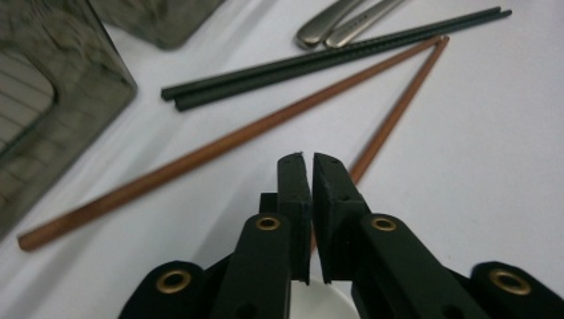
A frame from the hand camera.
Q: Does the surface at (202, 301) appear closer to the camera than the surface at (519, 150) in this picture? Yes or no?
A: yes
Q: Pick the farther one: the surface at (451, 172) or the surface at (47, 67).
A: the surface at (451, 172)
Q: What's the range from the camera to the surface at (104, 294)?
A: 115 mm
Q: what is distance of the surface at (214, 174) to the camera
A: 140 mm
Q: I'd like to know the distance between the surface at (268, 177) and the surface at (519, 150).
A: 138 mm
Q: What distance separates the surface at (268, 177) from the camera?
A: 141 mm
Q: distance the surface at (202, 301) and the surface at (104, 294)
A: 92 mm
